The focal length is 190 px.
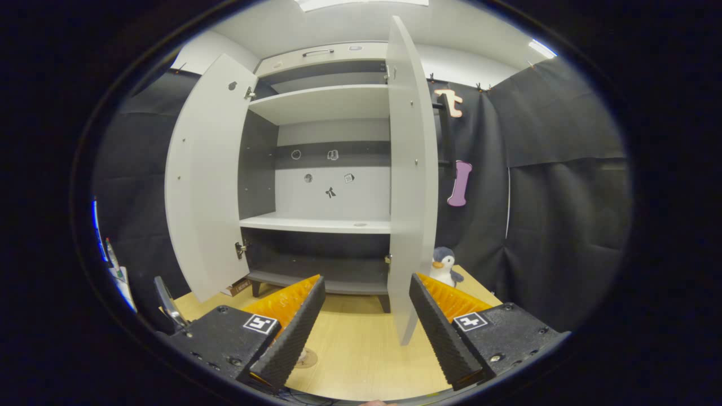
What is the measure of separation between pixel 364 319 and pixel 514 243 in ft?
3.15

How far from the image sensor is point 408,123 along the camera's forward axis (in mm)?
246

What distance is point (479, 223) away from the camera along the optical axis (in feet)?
2.97

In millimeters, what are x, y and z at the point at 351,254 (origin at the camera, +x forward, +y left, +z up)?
(798, 49, -241)

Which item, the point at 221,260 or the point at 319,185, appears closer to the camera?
the point at 221,260

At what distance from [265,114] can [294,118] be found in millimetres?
123

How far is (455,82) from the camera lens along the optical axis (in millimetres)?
789

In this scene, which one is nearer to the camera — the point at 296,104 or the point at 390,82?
the point at 390,82

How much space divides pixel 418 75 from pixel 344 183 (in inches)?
22.91

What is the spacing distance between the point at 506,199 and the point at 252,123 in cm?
132.3

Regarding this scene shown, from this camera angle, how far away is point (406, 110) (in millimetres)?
247

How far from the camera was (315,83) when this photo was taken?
0.53 m

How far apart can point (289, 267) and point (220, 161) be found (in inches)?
19.59

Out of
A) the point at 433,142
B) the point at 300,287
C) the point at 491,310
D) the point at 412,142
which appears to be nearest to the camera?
the point at 491,310

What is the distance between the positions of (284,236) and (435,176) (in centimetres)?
77.5

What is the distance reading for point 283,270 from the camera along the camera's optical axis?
0.60m

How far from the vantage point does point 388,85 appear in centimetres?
38.2

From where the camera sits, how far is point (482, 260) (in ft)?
3.04

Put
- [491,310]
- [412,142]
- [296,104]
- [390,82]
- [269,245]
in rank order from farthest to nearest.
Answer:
[269,245] > [296,104] > [390,82] > [412,142] > [491,310]

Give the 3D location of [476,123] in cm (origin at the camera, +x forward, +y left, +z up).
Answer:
(79.7, -67.5, 56.0)

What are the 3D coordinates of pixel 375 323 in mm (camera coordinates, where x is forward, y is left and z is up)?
(454, -44, -410)

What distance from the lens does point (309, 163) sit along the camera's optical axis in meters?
0.72

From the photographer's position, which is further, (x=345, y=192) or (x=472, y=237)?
(x=472, y=237)
